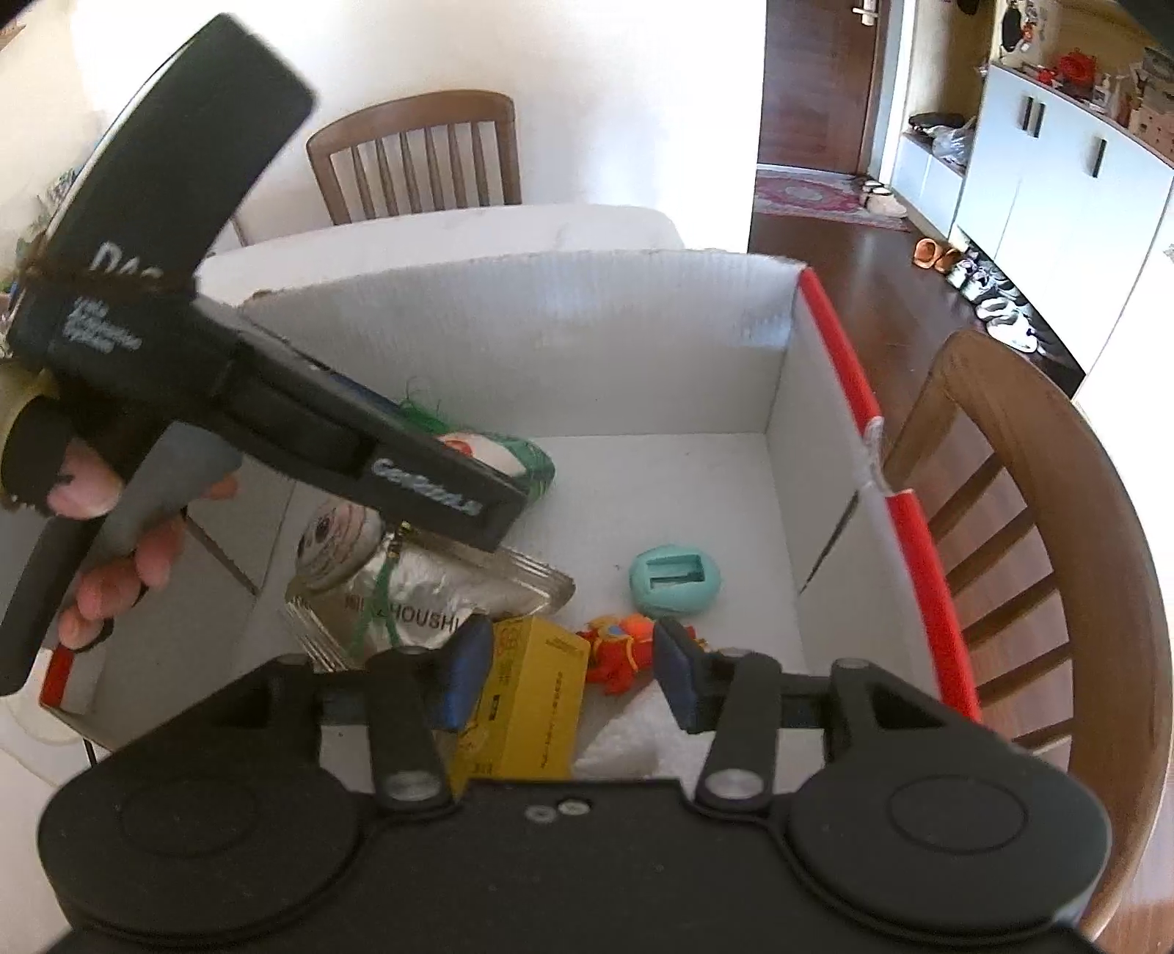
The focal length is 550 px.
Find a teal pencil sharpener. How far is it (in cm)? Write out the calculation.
Pixel: (674, 581)
Endpoints: (629, 582), (719, 577)
Size in the image = √((719 - 629)² + (582 - 577)²) = 90 px
True size ≈ 3.8 cm
Distance from the camera = focal length · true size / size in the image = 550 · 3.8 / 90 = 23.2 cm
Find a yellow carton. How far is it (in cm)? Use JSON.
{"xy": [519, 733], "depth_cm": 17.0}
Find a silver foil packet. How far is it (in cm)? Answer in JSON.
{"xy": [368, 591], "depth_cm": 19.6}
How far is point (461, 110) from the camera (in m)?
0.865
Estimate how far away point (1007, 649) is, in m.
0.850
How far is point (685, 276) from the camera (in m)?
0.216
